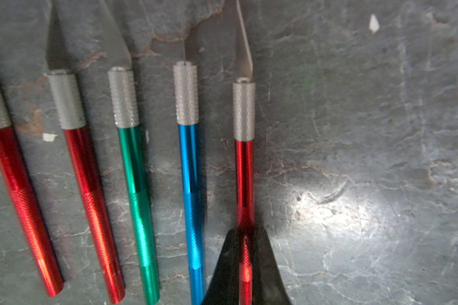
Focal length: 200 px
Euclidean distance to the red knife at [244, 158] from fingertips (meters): 0.042
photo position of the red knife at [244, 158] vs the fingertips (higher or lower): higher
